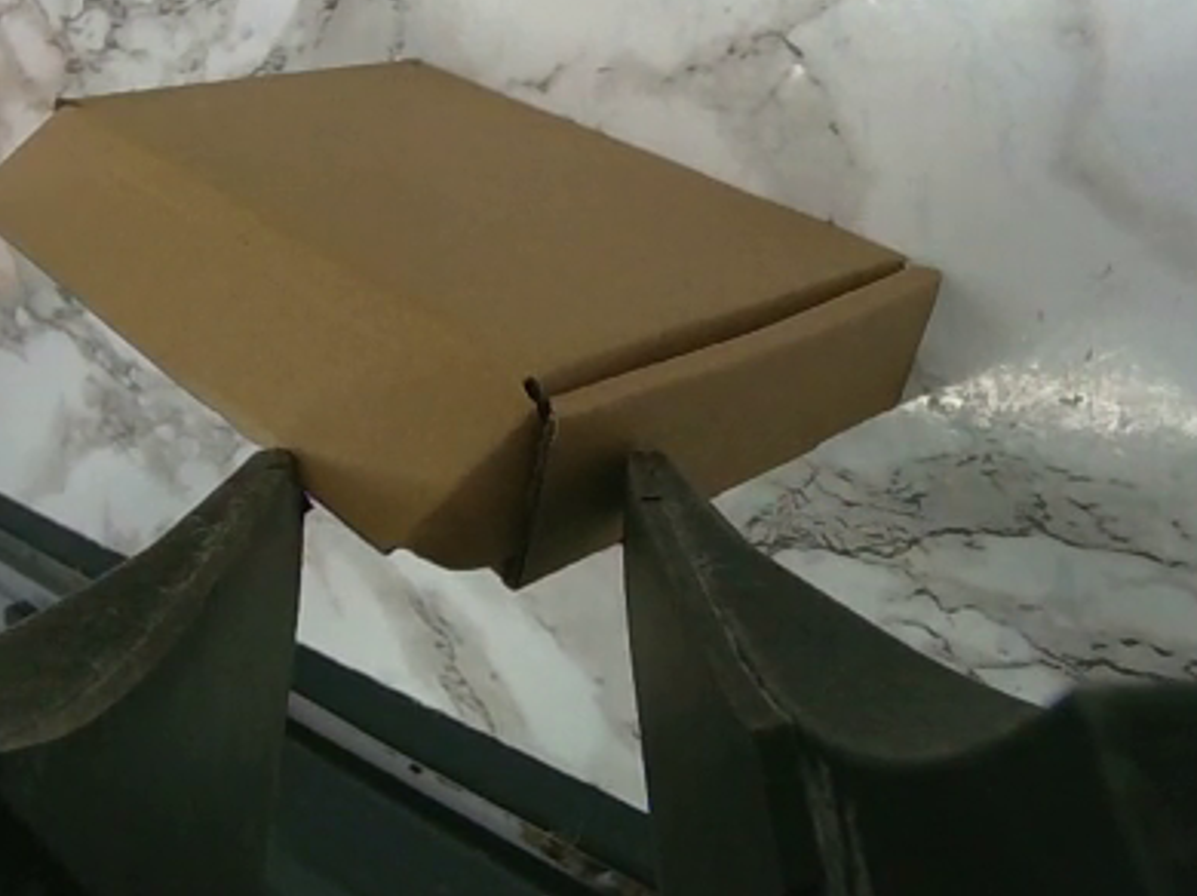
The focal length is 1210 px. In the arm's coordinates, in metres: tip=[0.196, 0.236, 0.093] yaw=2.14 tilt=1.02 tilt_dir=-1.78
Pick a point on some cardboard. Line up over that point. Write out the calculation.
Cardboard: pixel (440, 289)
Spot straight below the gripper: (465, 484)
Gap right in the image ≈ -0.011 m
Gap up in the image ≈ 0.022 m
Image right, in the arm's axes = (cos(yaw), sin(yaw)) = (cos(2.14), sin(2.14)) = (-0.539, 0.842)
Image up, in the arm's axes = (-sin(yaw), cos(yaw)) = (-0.842, -0.539)
Move = gap right × image right + gap up × image up = -0.011 × (-0.539, 0.842) + 0.022 × (-0.842, -0.539) = (-0.013, -0.021) m
Target = tip + move = (0.196, 0.236) + (-0.013, -0.021) = (0.183, 0.215) m
Length of the move = √((-0.013)² + (-0.021)²) = 0.025 m
Lined up before the move (within 0.02 m)? 0.025 ≥ 0.02, so no
